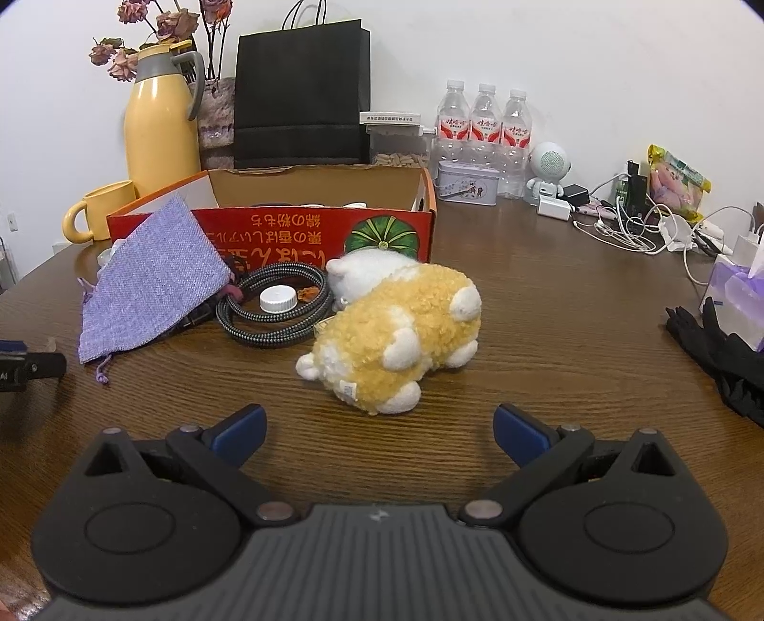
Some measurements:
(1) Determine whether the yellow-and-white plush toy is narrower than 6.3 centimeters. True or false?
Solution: false
